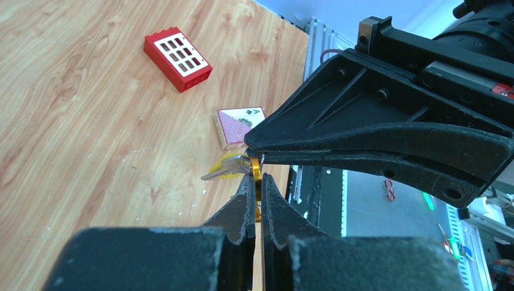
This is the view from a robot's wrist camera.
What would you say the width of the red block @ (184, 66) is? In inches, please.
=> 3 in
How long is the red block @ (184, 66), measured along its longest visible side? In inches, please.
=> 4 in
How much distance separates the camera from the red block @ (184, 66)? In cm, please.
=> 42 cm
